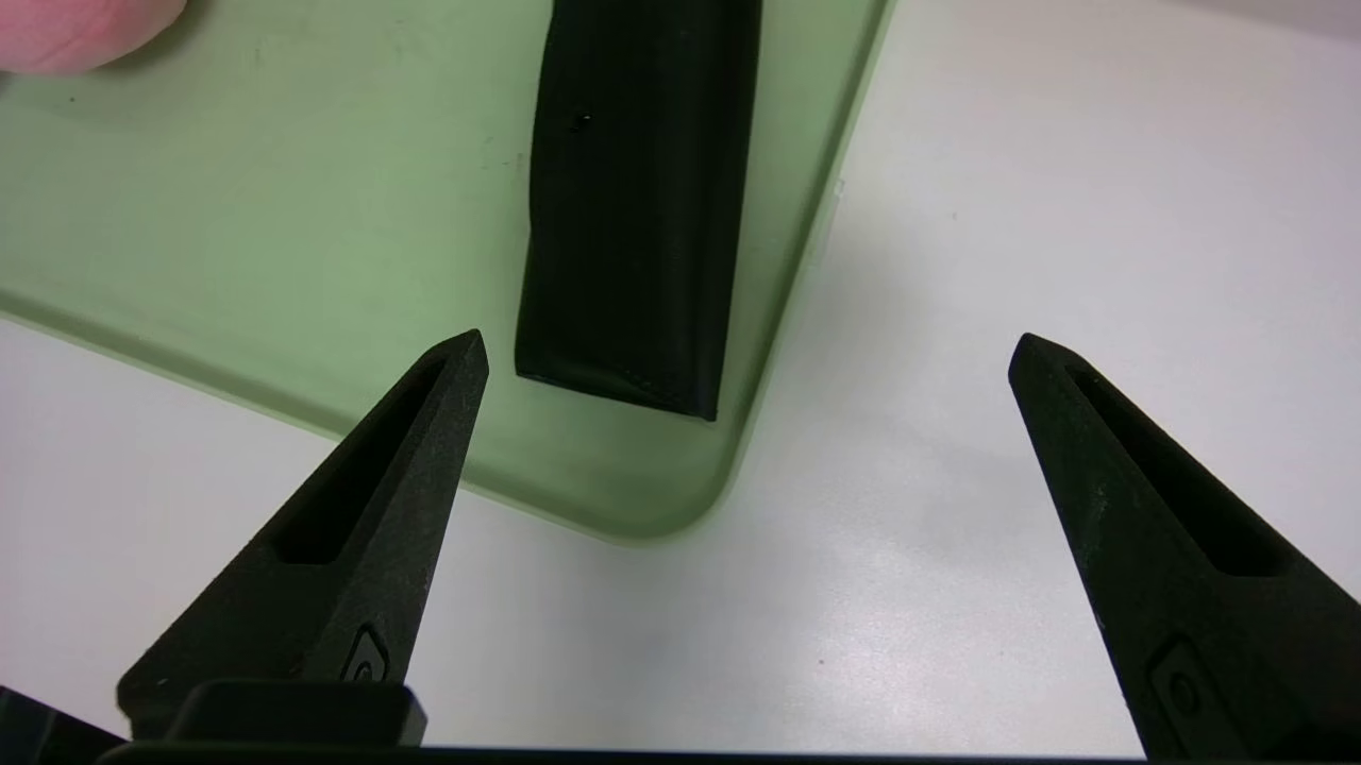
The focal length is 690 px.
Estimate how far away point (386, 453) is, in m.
0.090
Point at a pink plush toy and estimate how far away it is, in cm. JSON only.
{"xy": [64, 35], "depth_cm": 21.4}
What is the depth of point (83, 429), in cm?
26.6
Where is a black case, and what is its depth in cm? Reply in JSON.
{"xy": [650, 60], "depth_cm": 20.0}
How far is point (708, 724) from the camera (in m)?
0.238
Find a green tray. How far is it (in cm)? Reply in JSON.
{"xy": [267, 182], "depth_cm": 25.7}
